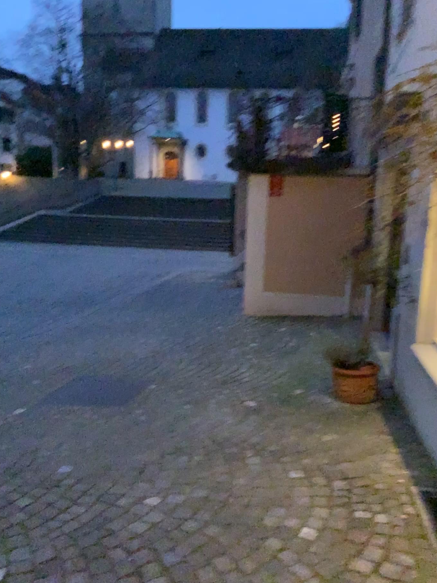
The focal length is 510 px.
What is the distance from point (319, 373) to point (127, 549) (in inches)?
114

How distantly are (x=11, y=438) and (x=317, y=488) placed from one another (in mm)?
2164

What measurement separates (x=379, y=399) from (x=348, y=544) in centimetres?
205

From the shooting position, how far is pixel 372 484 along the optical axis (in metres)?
2.76

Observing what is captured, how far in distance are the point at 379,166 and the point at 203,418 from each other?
2.17 metres

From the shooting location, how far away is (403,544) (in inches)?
87.6

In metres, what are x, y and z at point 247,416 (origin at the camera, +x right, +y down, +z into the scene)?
(0.22, 0.94, 3.85)

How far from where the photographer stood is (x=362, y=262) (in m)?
4.03

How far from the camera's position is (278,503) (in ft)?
8.49

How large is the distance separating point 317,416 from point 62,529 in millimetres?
2057

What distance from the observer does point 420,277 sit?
11.4 feet

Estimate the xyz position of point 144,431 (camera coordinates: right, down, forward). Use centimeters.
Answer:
(-53, 100, 365)

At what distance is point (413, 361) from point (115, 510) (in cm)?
209

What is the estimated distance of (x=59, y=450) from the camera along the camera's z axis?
3362 millimetres

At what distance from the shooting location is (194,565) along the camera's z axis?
83.6 inches

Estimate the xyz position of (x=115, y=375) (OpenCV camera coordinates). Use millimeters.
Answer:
(-995, 811, 4906)

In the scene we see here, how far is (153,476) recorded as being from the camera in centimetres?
294

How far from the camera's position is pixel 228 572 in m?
2.07
